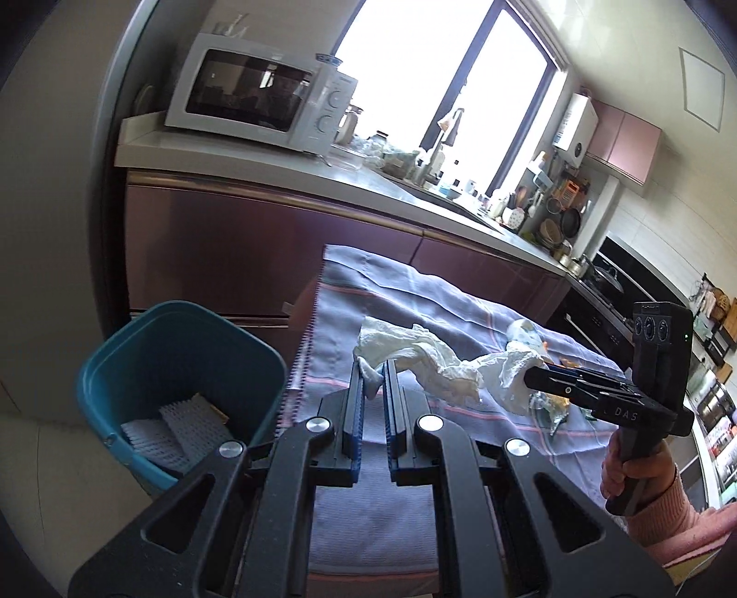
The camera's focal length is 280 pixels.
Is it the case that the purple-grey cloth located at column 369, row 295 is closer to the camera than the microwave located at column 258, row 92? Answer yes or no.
yes

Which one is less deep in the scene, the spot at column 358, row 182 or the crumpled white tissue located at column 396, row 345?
The crumpled white tissue located at column 396, row 345 is nearer.

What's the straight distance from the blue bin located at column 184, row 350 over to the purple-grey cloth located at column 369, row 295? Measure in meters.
They're about 0.259 meters apart.

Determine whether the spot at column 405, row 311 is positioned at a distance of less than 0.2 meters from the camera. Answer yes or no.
no

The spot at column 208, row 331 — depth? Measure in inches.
12.0 inches from the camera.

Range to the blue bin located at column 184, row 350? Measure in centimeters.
It's about 31.3 centimeters away.

